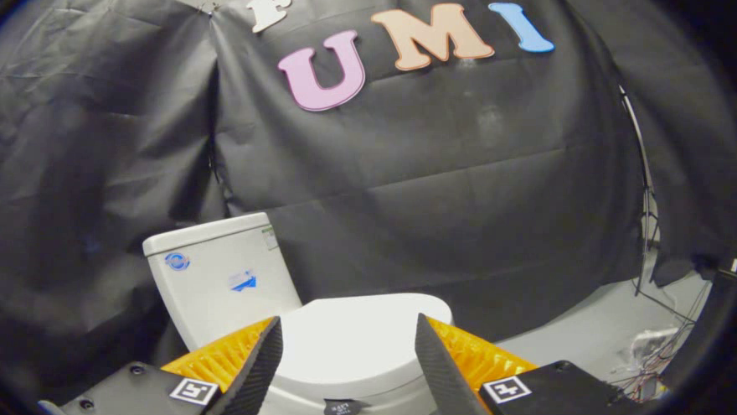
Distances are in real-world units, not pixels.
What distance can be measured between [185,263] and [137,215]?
30.5cm

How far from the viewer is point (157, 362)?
444 mm

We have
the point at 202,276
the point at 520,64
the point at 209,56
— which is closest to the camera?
the point at 202,276

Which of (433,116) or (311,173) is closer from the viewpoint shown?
(433,116)

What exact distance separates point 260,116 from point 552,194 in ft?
3.297

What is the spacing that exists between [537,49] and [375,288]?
3.501ft

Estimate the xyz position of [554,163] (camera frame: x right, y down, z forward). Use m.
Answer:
(0.551, -0.153, 0.672)

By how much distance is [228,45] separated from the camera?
0.880 meters

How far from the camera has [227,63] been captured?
87.4 cm

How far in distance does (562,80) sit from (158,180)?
52.25 inches

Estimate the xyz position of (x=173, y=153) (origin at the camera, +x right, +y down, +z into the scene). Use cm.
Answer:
(-64.2, -21.3, 73.1)

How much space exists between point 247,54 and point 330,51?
0.392m

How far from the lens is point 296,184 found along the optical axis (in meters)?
0.870

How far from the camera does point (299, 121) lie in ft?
2.768

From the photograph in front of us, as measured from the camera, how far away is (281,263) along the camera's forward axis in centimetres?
69.7

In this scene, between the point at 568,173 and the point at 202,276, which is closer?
the point at 202,276

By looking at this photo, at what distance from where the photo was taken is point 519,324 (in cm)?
74.0

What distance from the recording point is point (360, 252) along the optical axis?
0.836m

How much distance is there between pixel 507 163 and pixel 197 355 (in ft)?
2.662

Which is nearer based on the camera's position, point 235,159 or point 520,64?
point 520,64

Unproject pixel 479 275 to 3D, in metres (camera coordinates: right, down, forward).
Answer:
(0.336, 0.230, 0.756)

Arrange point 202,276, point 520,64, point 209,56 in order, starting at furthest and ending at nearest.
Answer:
1. point 209,56
2. point 520,64
3. point 202,276

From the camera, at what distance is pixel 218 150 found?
0.888m
